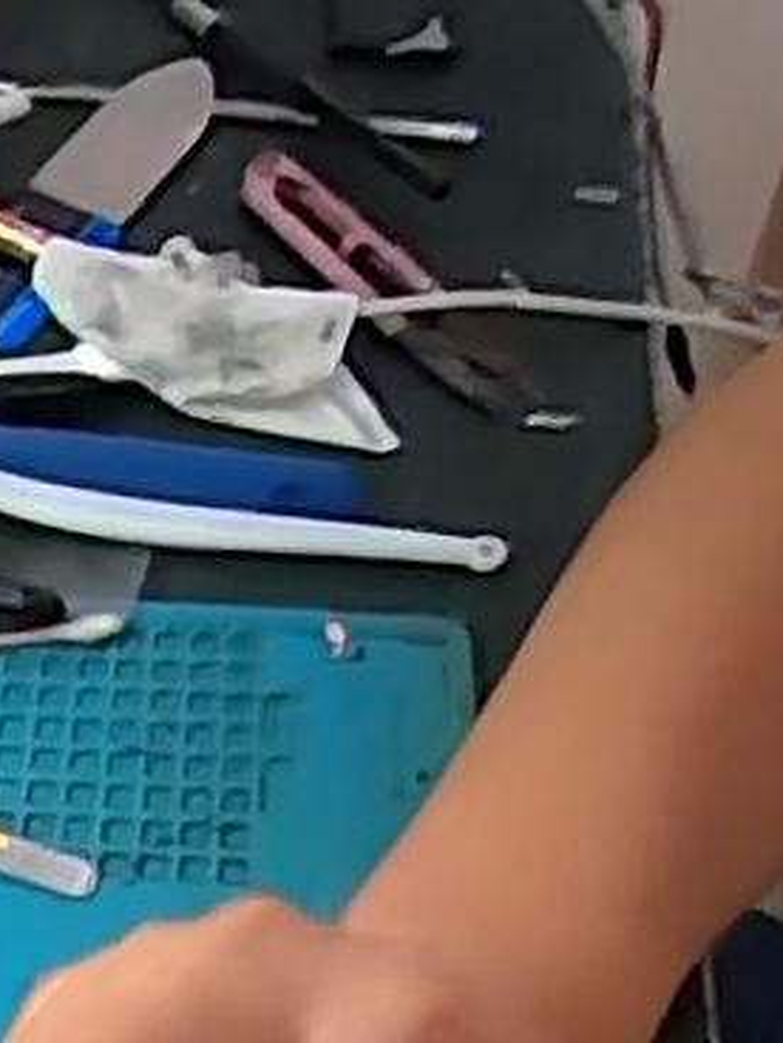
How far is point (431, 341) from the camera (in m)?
0.481
